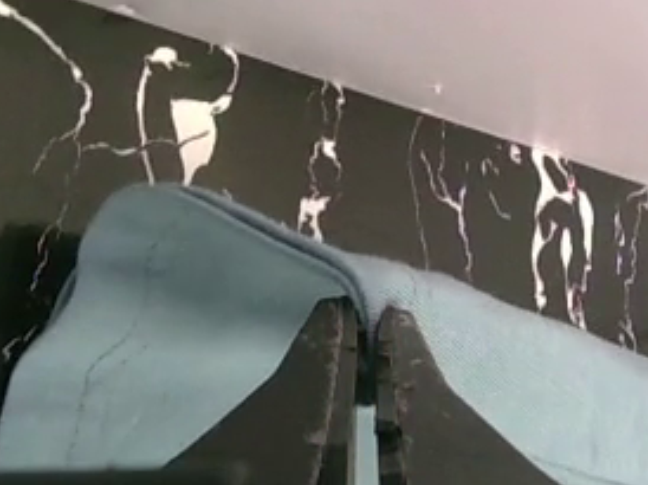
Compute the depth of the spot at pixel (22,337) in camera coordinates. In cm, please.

Looks like 19.9 cm.

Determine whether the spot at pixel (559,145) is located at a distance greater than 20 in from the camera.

No.

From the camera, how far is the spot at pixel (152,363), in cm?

Around 19.5 cm.

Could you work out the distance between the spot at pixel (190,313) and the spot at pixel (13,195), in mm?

Straight line: 47 mm.

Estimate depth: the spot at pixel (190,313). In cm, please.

I'd estimate 19.4 cm.

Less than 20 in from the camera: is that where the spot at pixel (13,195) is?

Yes.

